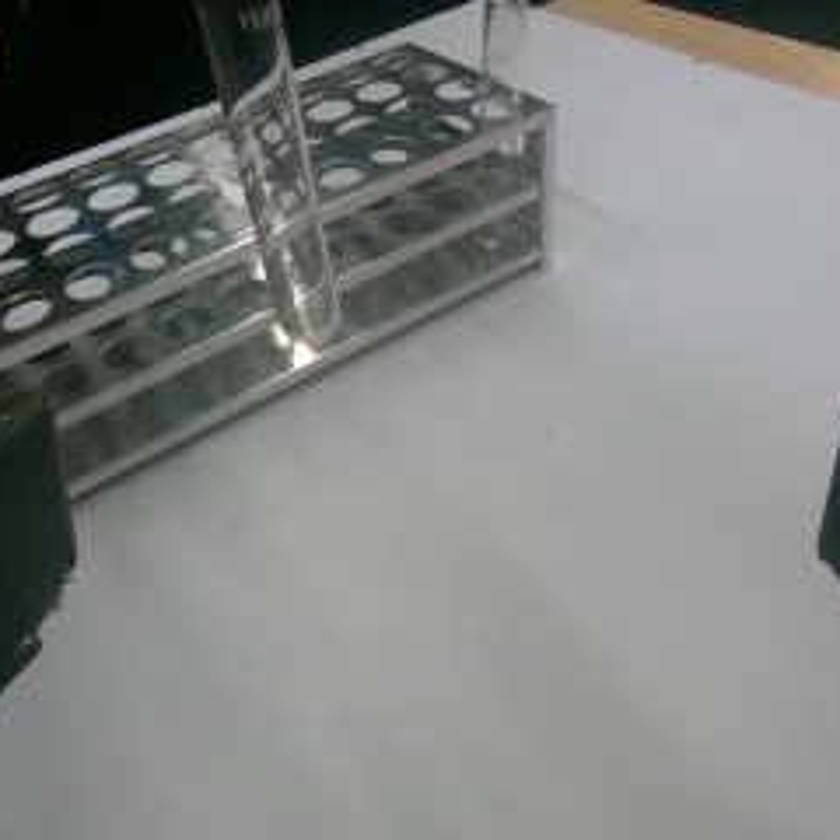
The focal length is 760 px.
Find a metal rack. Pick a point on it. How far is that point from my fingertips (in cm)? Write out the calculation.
Where the fingertips would meet: at (451, 464), depth ≈ 11.2 cm
Metal rack: at (78, 292), depth ≈ 24.2 cm
Forward = object depth - fingertip depth = 24.2 - 11.2 = 13.0 cm
Right of the fingertips ≈ -10.8 cm
Down from the fingertips ≈ -4.7 cm
Total distance = sqrt(forward^2 + right^2 + down^2) = sqrt(13.0^2 + (-10.8)^2 + (-4.7)^2) = 17.5 cm
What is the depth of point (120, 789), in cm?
20.3
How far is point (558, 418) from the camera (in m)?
0.275
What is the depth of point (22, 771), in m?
0.210
